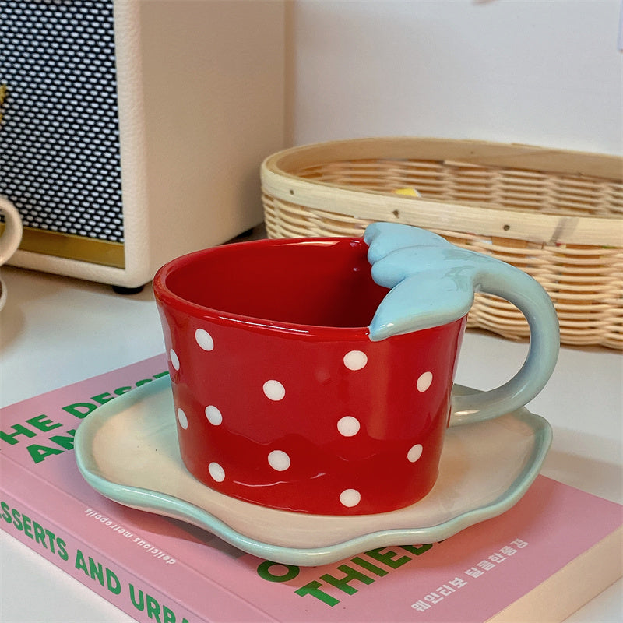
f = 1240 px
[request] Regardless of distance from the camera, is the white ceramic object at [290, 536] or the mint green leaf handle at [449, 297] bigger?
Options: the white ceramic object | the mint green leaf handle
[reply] the white ceramic object
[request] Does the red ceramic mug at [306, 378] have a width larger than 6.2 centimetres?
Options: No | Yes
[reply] Yes
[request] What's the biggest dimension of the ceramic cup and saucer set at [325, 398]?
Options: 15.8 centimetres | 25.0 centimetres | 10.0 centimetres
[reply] 15.8 centimetres
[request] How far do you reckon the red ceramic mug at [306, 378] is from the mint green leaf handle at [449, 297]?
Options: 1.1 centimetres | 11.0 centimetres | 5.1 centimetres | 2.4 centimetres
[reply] 5.1 centimetres
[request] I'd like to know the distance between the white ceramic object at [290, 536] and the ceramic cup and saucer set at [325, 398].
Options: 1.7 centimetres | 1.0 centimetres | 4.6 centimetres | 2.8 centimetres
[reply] 4.6 centimetres
